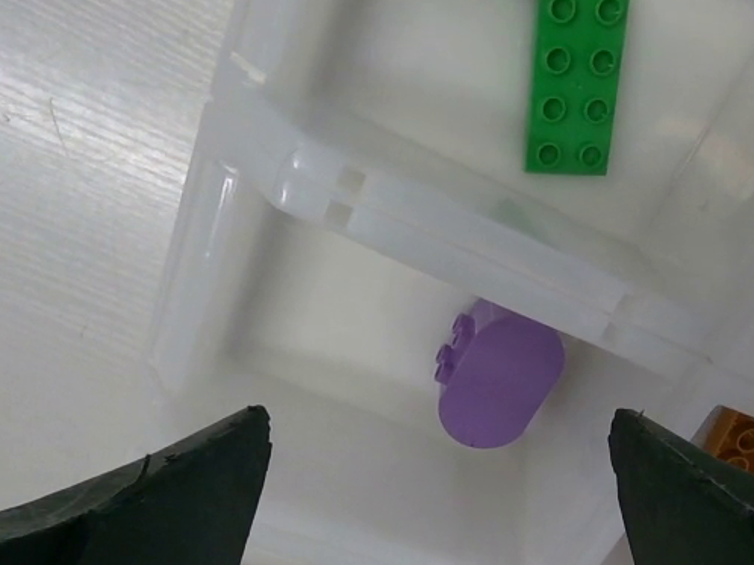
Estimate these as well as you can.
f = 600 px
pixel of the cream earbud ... not in view
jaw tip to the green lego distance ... 13.8 centimetres
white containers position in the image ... (x=417, y=237)
